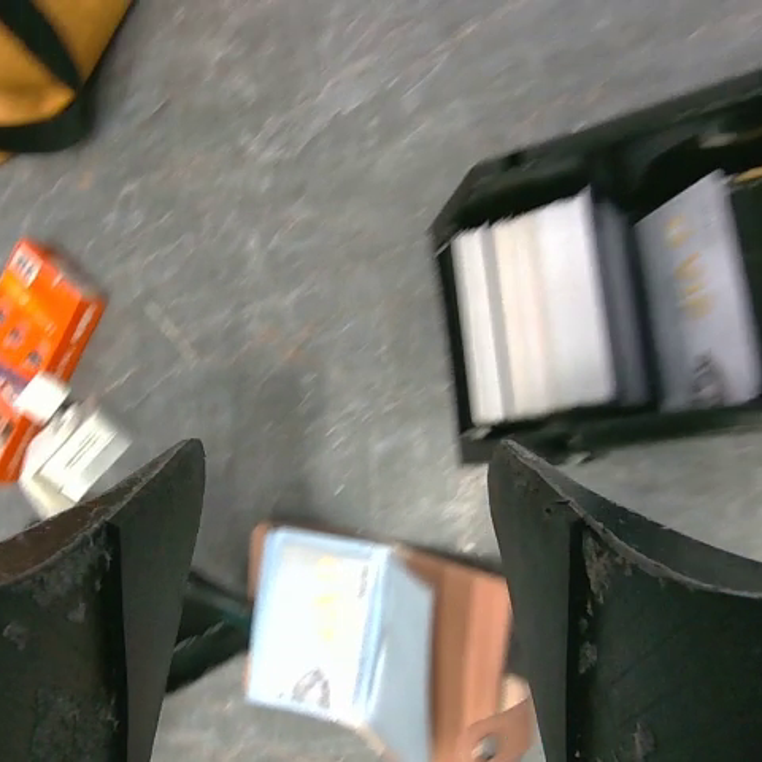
Input: Estimate the distance between the camera and the black tray seen at (638, 157).
Output: 24.1 centimetres
Input: Determine whether the black tray seen at (638, 157) is positioned to the right of the gripper in the frame. (Y/N)
Output: Y
